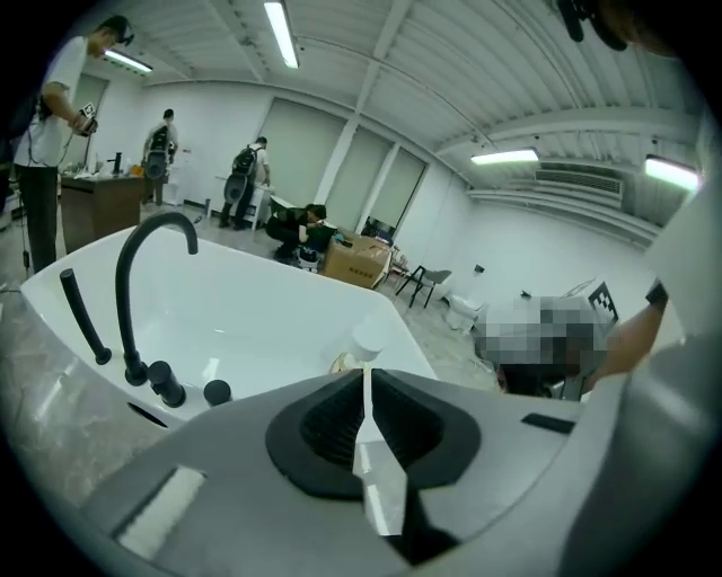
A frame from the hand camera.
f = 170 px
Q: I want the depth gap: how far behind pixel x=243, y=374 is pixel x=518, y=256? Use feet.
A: around 6 feet
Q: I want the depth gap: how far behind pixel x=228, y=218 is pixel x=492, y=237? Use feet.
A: around 2 feet
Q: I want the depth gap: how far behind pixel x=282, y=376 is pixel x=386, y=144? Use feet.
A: around 7 feet
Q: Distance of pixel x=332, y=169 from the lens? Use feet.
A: around 9 feet
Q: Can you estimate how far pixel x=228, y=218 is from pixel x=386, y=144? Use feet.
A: around 11 feet
